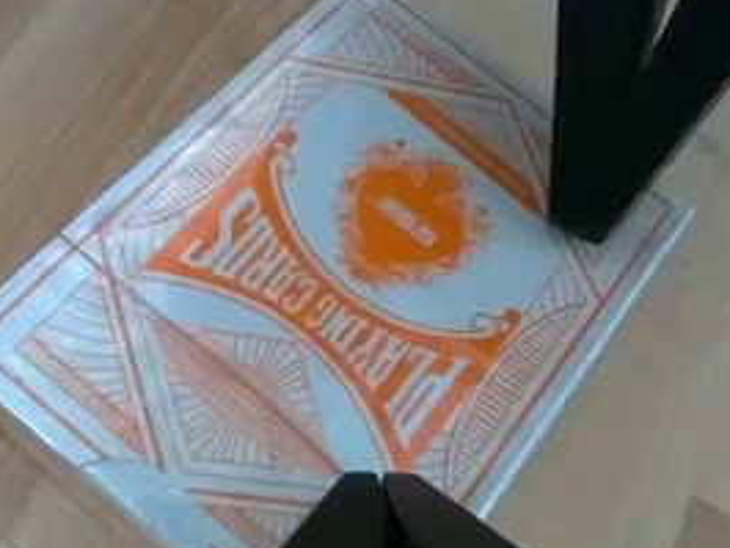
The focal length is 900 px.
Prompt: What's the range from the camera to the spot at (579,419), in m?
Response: It's about 0.125 metres away.

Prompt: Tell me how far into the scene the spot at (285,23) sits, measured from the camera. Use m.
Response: Approximately 0.146 metres.

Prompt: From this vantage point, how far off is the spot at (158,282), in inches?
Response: Roughly 4.7 inches from the viewpoint.

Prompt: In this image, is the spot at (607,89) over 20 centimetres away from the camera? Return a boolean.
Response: false

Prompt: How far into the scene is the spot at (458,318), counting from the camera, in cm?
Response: The depth is 12.7 centimetres.

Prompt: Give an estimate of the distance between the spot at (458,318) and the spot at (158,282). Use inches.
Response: Looks like 1.7 inches.

